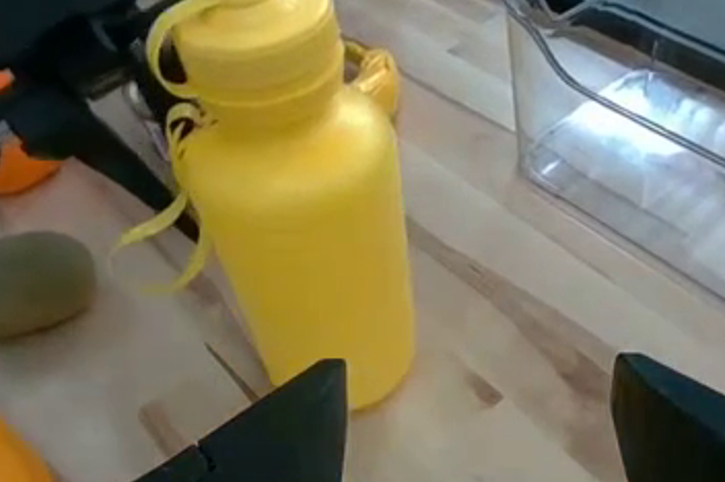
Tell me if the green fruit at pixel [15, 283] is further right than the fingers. no
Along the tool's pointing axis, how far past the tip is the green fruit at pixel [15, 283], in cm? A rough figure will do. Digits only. 20
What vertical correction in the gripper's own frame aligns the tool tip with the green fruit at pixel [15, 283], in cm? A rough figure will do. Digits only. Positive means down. 6
